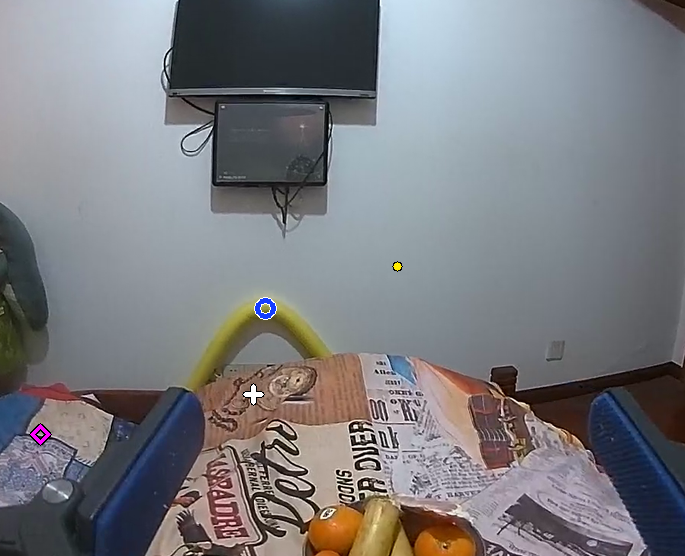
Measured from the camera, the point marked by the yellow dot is 1.75 m away.
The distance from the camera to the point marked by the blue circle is 1.68 m.
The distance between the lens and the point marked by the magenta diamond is 0.88 m.
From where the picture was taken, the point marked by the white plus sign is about 0.86 m away.
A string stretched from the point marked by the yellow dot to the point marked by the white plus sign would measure 1.00 m.
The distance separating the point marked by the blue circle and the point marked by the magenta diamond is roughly 0.94 m.
